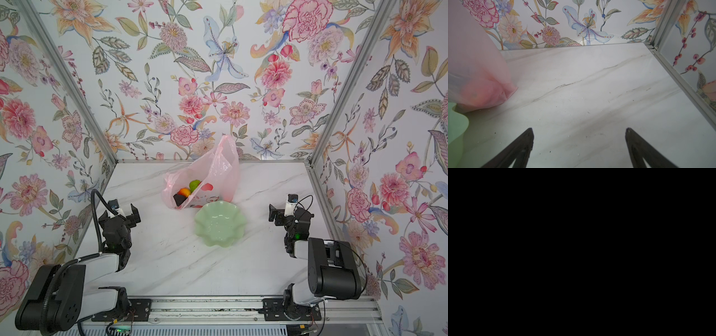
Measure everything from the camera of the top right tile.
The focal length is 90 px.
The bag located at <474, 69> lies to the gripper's left.
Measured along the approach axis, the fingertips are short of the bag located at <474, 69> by 11.7 cm.
